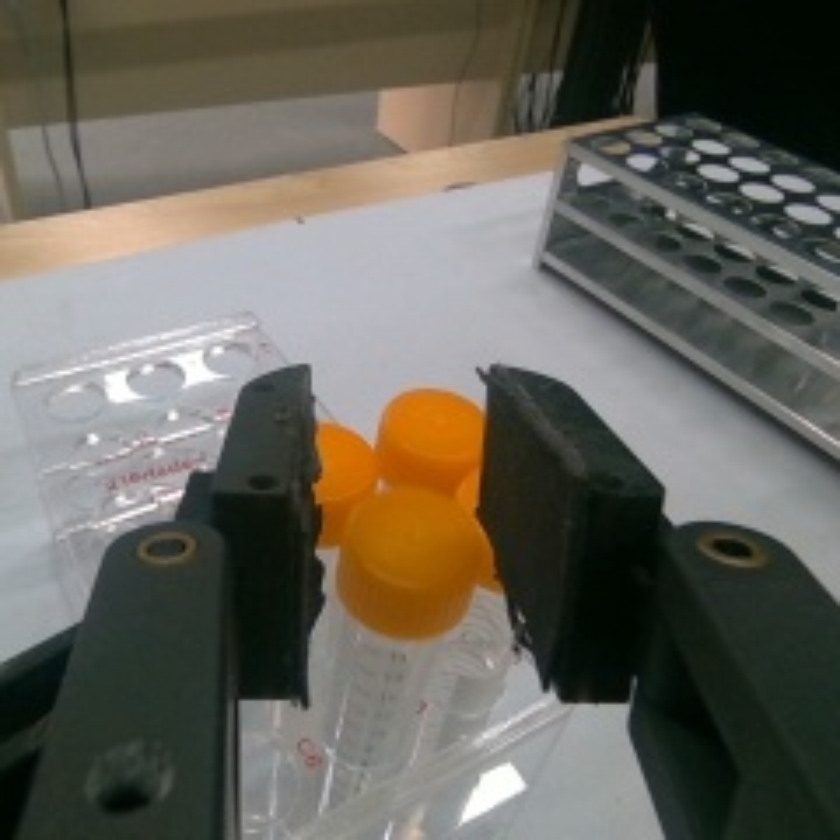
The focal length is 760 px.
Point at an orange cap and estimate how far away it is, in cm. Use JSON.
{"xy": [411, 540], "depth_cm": 10.1}
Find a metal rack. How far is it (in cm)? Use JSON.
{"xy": [771, 316], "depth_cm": 31.5}
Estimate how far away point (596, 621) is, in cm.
7.8
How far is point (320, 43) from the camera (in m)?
1.535
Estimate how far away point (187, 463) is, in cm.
20.1
